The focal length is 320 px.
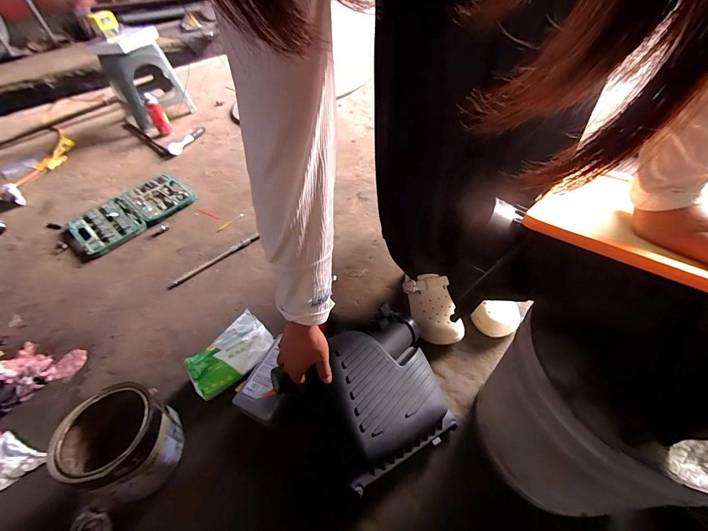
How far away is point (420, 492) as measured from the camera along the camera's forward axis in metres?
0.580

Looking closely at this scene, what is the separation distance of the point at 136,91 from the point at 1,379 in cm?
135.7

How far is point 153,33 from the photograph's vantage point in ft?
5.145

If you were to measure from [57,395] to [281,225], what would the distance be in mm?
821

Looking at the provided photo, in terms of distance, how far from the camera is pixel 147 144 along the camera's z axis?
5.030ft

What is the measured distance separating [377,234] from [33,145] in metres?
1.902

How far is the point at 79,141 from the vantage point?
159.7cm

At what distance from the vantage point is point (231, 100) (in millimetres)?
1749

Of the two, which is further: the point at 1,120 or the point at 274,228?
the point at 1,120

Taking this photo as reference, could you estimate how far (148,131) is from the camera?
5.136 feet

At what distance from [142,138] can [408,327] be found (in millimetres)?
1629

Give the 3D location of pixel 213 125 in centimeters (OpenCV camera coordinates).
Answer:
(-68.1, -68.1, 156.7)

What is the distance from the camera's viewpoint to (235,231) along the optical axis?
1071 millimetres

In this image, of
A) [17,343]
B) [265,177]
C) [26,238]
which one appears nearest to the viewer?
[265,177]

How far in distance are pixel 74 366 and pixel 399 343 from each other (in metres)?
0.804

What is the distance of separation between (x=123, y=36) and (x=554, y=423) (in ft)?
6.720

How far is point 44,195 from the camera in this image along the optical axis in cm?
129.4

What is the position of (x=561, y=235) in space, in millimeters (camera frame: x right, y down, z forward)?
(191, -27, 297)

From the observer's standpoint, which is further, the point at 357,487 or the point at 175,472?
the point at 175,472

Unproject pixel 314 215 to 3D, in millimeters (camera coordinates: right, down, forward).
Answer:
(-40, -51, 329)

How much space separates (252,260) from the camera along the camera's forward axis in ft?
3.217

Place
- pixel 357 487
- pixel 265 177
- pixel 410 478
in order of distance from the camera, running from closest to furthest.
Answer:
1. pixel 265 177
2. pixel 357 487
3. pixel 410 478

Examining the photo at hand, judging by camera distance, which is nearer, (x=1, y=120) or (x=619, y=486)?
(x=619, y=486)
